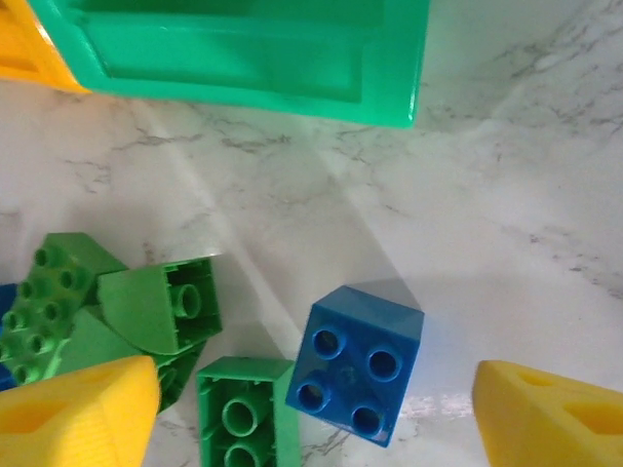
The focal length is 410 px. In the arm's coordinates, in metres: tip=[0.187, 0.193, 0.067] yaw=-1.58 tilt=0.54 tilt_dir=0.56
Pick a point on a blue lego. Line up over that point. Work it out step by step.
Blue lego: pixel (355, 378)
Spot straight below the gripper: (338, 357)
Gap right in the image ≈ 0.005 m
Gap up in the image ≈ -0.006 m
Image right, in the arm's axes = (cos(yaw), sin(yaw)) = (cos(-1.58), sin(-1.58)) = (-0.009, -1.000)
Image up, in the arm's axes = (-sin(yaw), cos(yaw)) = (1.000, -0.009)
Move = gap right · image right + gap up · image up = 0.005 · (-0.009, -1.000) + (-0.006) · (1.000, -0.009) = (-0.006, -0.005) m
Target = tip + move = (0.187, 0.193) + (-0.006, -0.005) = (0.181, 0.188) m
Length of the move = √((-0.006)² + (-0.005)²) = 0.008 m
Lined up before the move (within 0.02 m)? 0.008 < 0.02, so yes
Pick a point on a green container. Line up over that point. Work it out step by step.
Green container: pixel (242, 47)
Spot straight below the gripper: (338, 357)
Gap right in the image ≈ -0.027 m
Gap up in the image ≈ 0.088 m
Image right, in the arm's axes = (cos(yaw), sin(yaw)) = (cos(-1.58), sin(-1.58)) = (-0.009, -1.000)
Image up, in the arm's axes = (-sin(yaw), cos(yaw)) = (1.000, -0.009)
Move = gap right · image right + gap up · image up = -0.027 · (-0.009, -1.000) + 0.088 · (1.000, -0.009) = (0.088, 0.026) m
Target = tip + move = (0.187, 0.193) + (0.088, 0.026) = (0.275, 0.219) m
Length of the move = √(0.088² + 0.026²) = 0.092 m
Lined up before the move (within 0.02 m)? 0.092 ≥ 0.02, so no
